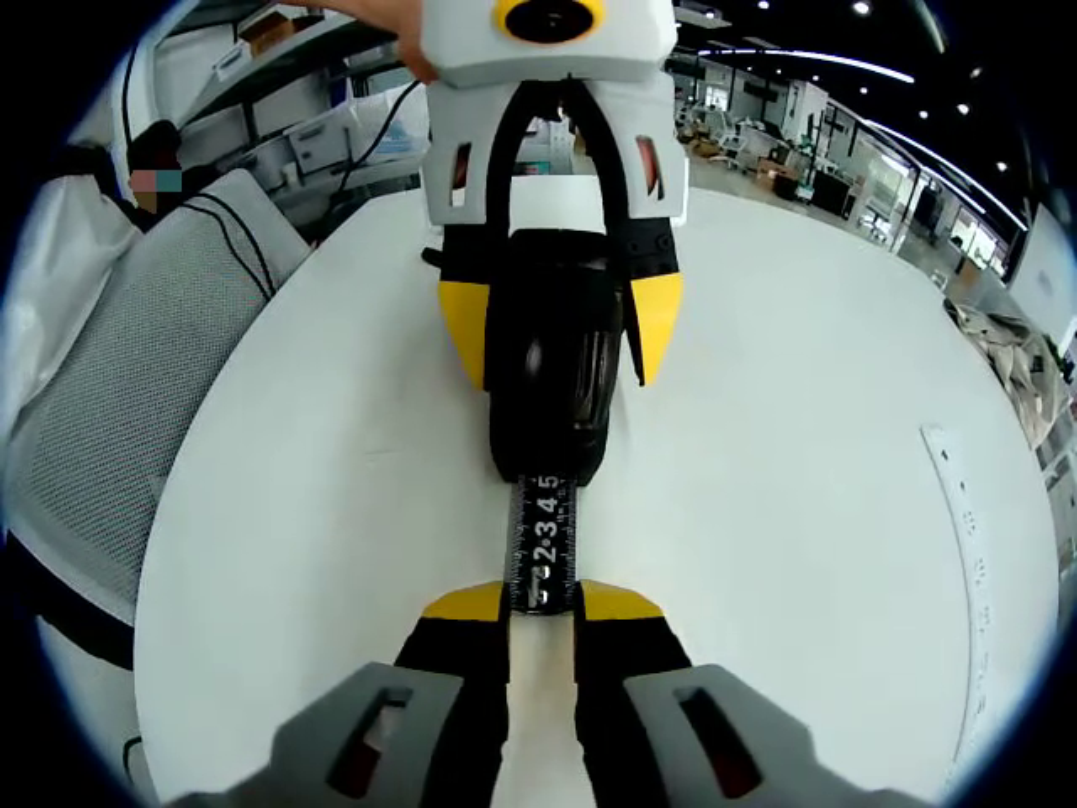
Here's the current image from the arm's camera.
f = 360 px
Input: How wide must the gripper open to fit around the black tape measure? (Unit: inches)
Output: 0.9 in
